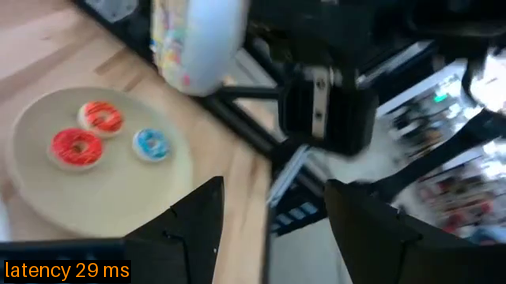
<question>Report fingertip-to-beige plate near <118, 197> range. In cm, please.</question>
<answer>about 25.7 centimeters</answer>
